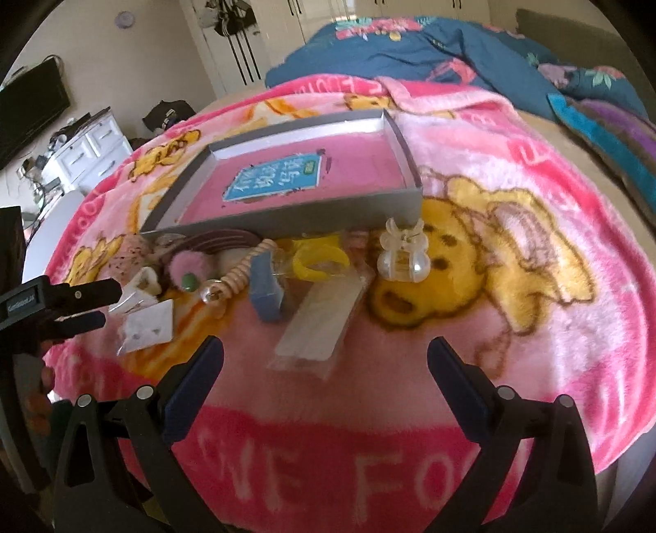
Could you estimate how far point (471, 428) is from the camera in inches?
2.43

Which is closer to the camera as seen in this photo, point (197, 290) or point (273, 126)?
point (197, 290)

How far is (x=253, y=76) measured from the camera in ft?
7.99

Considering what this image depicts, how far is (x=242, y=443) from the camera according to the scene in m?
0.12

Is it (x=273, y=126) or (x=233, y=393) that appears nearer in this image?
(x=233, y=393)

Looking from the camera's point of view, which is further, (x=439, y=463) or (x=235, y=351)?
(x=235, y=351)

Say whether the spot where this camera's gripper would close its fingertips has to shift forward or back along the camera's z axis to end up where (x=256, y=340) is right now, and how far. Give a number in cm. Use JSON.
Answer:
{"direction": "forward", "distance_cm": 3.5}

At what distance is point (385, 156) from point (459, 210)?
128mm

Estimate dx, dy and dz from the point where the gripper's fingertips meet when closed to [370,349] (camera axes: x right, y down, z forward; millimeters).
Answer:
(26, 12, 16)

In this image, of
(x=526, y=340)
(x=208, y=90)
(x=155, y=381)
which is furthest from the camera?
(x=208, y=90)

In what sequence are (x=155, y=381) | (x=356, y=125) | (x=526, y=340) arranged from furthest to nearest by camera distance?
(x=356, y=125), (x=155, y=381), (x=526, y=340)

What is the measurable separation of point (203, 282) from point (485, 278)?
0.707ft

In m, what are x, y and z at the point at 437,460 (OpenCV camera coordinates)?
(0.061, 0.104, 0.098)

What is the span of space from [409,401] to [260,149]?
15.85 inches

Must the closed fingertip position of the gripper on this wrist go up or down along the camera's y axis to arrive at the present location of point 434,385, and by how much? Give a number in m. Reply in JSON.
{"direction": "down", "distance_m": 0.029}

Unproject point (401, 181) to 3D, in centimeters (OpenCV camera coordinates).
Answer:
(7.9, -9.3, 24.5)

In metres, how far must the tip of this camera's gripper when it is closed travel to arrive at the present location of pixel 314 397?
0.04

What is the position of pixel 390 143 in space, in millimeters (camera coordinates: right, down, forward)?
(87, -170, 303)

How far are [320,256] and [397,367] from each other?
9.1 centimetres

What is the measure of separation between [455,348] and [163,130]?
7.051 ft

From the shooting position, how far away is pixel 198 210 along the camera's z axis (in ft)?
0.97

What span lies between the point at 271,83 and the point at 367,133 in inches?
24.42

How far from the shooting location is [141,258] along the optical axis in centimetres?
21.1

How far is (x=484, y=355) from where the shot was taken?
0.12 meters

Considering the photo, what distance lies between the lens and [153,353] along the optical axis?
0.559ft

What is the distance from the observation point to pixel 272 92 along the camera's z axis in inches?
20.33

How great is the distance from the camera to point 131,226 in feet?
1.07
